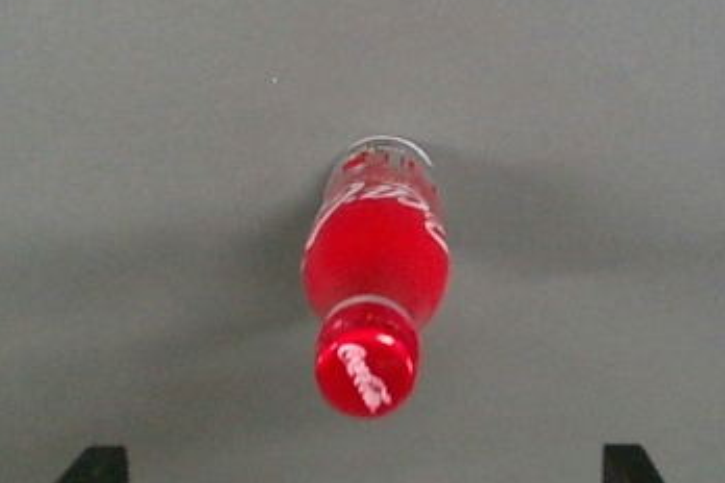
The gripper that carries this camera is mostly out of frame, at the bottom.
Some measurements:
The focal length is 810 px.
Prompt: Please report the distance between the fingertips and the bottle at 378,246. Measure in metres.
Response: The fingertips are 0.102 metres from the bottle at 378,246.

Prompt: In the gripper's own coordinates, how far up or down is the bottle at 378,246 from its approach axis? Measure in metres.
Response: The gripper's vertical error to the bottle at 378,246, expressed in its own frame, is 0.021 metres up.

